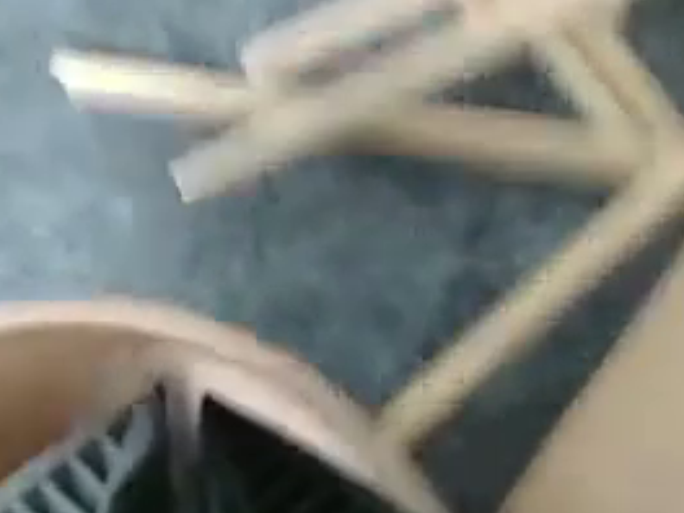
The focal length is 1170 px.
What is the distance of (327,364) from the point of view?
0.20m

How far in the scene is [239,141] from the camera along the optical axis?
20.6 cm

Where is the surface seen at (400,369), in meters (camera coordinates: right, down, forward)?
(0.010, 0.019, 0.201)

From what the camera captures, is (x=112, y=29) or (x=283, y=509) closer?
(x=283, y=509)

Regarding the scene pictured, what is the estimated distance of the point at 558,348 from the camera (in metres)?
0.20

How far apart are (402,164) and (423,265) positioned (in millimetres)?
18

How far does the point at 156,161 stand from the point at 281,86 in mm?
26

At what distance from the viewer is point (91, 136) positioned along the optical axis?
0.684 ft

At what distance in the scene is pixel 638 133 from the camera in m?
0.19

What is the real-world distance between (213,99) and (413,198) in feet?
0.13

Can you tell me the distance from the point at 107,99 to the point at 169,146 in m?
0.01

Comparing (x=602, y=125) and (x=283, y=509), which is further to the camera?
(x=602, y=125)

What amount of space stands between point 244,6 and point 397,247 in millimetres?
50

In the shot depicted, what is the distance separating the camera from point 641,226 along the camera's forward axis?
0.20 metres

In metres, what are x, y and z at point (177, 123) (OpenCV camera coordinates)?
(-0.029, -0.024, 0.207)

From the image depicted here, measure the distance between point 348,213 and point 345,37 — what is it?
30 mm

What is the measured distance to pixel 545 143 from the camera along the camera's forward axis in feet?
0.65

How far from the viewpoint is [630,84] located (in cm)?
19.4

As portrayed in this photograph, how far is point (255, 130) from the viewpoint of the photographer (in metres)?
0.20

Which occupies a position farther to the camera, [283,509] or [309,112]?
[309,112]

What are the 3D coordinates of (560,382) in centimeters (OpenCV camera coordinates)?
(3.7, 2.1, 19.7)
